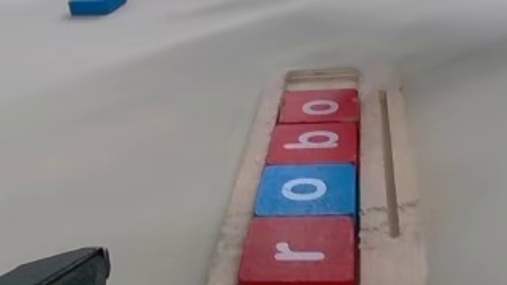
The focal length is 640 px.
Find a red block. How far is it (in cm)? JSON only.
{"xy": [295, 256], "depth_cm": 17.6}
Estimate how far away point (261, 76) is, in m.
0.316
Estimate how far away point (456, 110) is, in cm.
26.7
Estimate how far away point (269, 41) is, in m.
0.358
